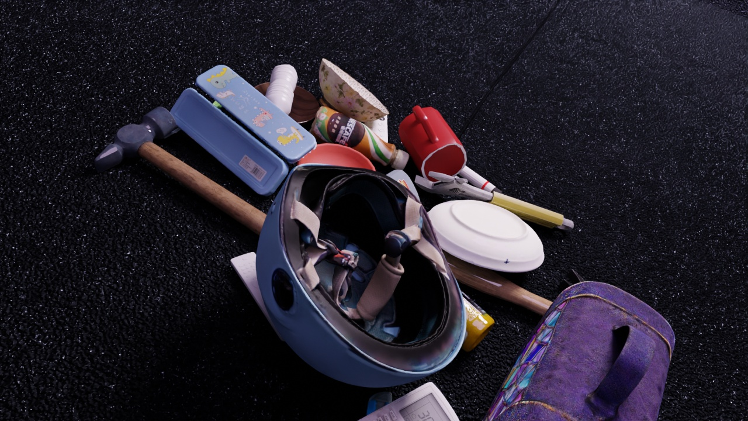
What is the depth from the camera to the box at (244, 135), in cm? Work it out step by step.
Edge pixels: (183, 91), (285, 177)
Physical size across the view ≈ 19.7 cm
Size in pixels = √((285 − 183)² + (177 − 91)²) = 133 px
Focal length ≈ 540 px
Depth = focal length × physical size ÷ size in pixels = 540 × 19.7 ÷ 133 = 80.0 cm
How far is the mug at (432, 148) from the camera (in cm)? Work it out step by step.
Edge pixels: (414, 106), (455, 175)
Physical size across the view ≈ 13.1 cm
Size in pixels = √((455 − 414)² + (175 − 106)²) = 80 px
Depth = focal length × physical size ÷ size in pixels = 540 × 13.1 ÷ 80 = 88.4 cm
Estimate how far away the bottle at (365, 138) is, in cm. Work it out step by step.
Edge pixels: (314, 119), (407, 162)
Physical size across the view ≈ 16.8 cm
Size in pixels = √((407 − 314)² + (162 − 119)²) = 102 px
Depth = focal length × physical size ÷ size in pixels = 540 × 16.8 ÷ 102 = 88.9 cm
